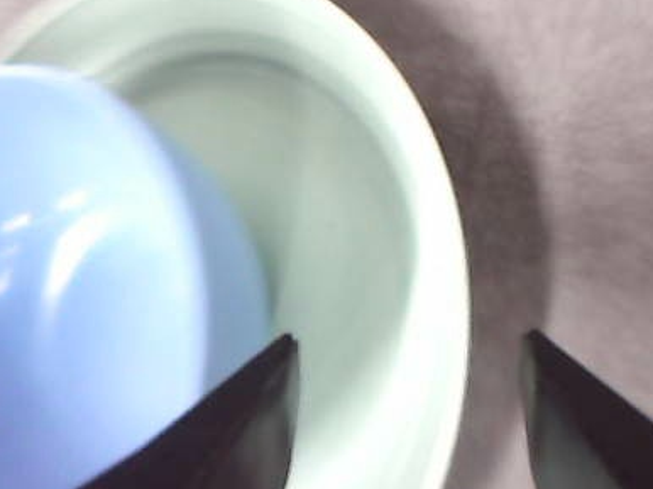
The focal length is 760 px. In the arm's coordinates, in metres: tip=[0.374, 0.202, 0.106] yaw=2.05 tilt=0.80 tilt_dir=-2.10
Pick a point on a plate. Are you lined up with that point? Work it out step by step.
Plate: at (361, 210)
Going straight down, the gripper lands at: (552, 372)
Error right in the image ~ -0.044 m
Error up in the image ~ 0.041 m
Image right, in the arm's axes = (cos(yaw), sin(yaw)) = (cos(2.05), sin(2.05)) = (-0.461, 0.887)
Image up, in the arm's axes = (-sin(yaw), cos(yaw)) = (-0.887, -0.461)
Move = error right * image right + error up * image up = -0.044 * (-0.461, 0.887) + 0.041 * (-0.887, -0.461) = (-0.016, -0.058) m
Target = tip + move = (0.374, 0.202) + (-0.016, -0.058) = (0.358, 0.144) m
Length of the move = sqrt((-0.016)**2 + (-0.058)**2) = 0.060 m
Lined up (within 0.02 m)? 0.060 >= 0.02, so no
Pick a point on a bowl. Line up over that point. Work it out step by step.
Bowl: at (22, 295)
Going straight down, the gripper lands at: (552, 372)
Error right in the image ~ -0.153 m
Error up in the image ~ 0.022 m
Image right, in the arm's axes = (cos(yaw), sin(yaw)) = (cos(2.05), sin(2.05)) = (-0.461, 0.887)
Image up, in the arm's axes = (-sin(yaw), cos(yaw)) = (-0.887, -0.461)
Move = error right * image right + error up * image up = -0.153 * (-0.461, 0.887) + 0.022 * (-0.887, -0.461) = (0.051, -0.146) m
Target = tip + move = (0.374, 0.202) + (0.051, -0.146) = (0.425, 0.056) m
Length of the move = sqrt(0.051**2 + (-0.146)**2) = 0.155 m
Lined up before the move (within 0.02 m)? 0.155 >= 0.02, so no
